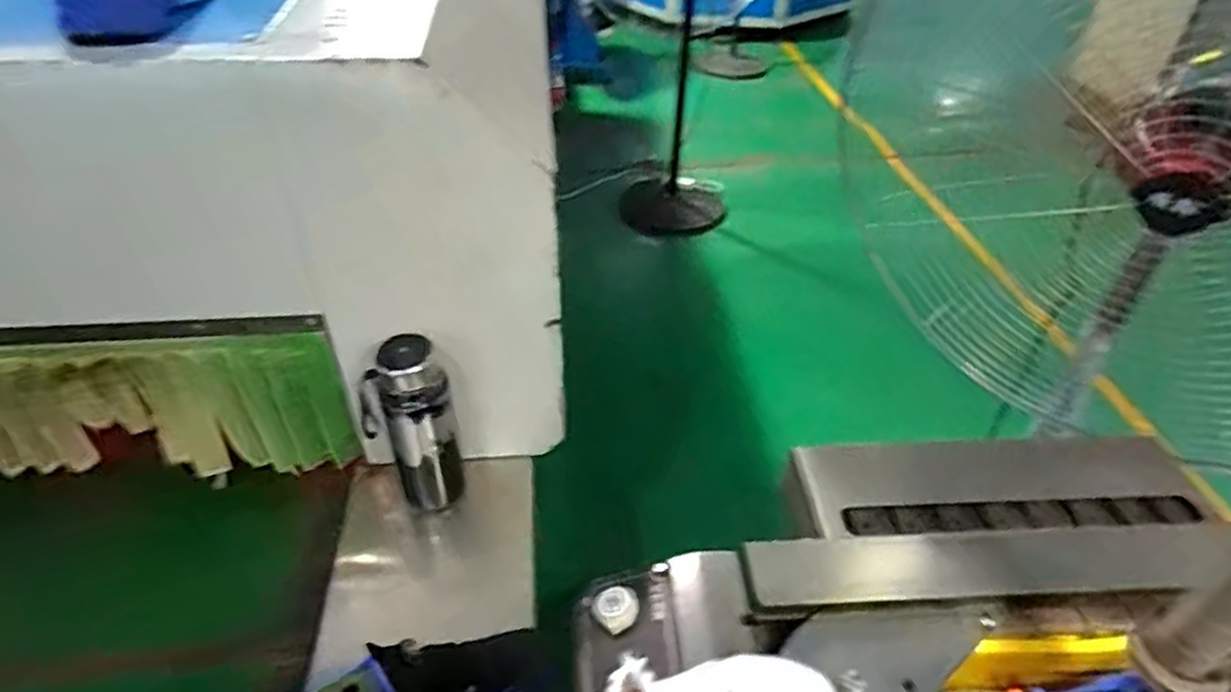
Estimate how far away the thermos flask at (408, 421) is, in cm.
91.9
